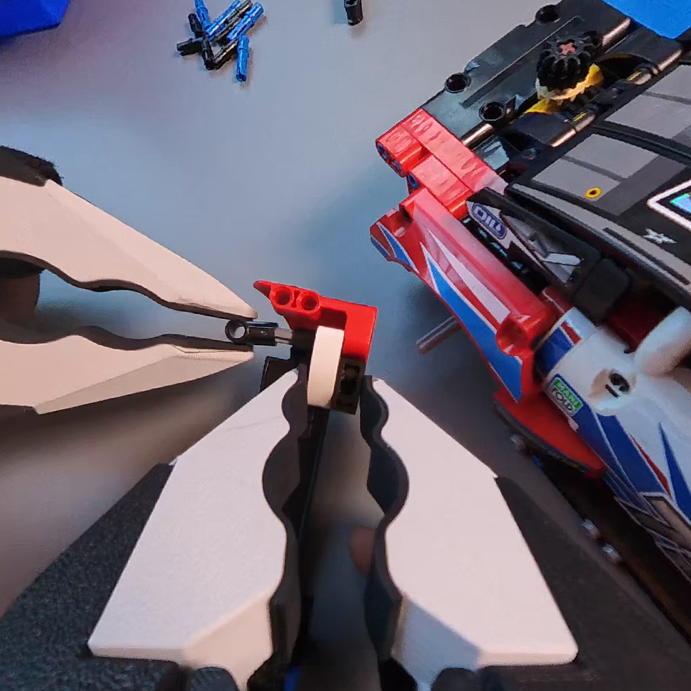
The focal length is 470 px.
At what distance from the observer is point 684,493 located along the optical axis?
0.327ft

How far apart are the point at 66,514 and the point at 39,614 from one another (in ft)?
0.46

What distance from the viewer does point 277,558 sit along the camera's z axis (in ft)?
0.23

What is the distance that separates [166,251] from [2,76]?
0.895 feet

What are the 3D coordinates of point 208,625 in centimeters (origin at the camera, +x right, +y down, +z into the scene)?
(-1.9, 3.9, 6.0)

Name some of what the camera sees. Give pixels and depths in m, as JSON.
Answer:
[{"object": "pin", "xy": [247, 330], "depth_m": 0.149}]

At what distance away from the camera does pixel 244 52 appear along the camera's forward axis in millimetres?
259

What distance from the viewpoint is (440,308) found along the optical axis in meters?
0.18

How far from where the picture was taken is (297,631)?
0.13 m

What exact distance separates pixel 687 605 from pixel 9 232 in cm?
20.2

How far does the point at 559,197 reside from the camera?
0.11 meters

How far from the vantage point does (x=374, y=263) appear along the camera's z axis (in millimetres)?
194

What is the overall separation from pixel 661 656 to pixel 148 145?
0.28 meters

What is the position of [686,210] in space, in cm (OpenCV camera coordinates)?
(6.5, -2.4, 9.7)

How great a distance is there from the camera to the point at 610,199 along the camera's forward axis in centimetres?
10.5
